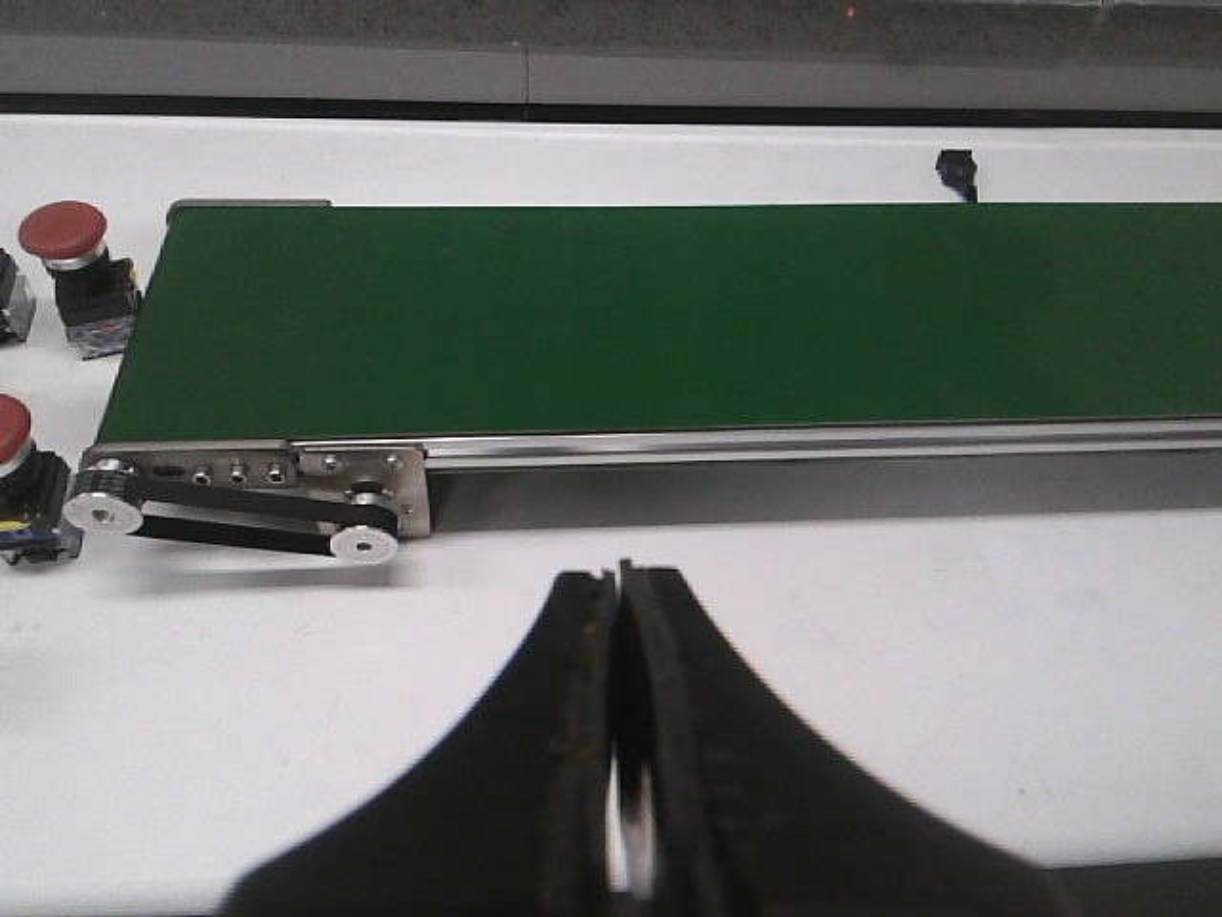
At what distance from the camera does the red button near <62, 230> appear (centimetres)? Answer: 44.2 centimetres
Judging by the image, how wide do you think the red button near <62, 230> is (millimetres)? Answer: 37 millimetres
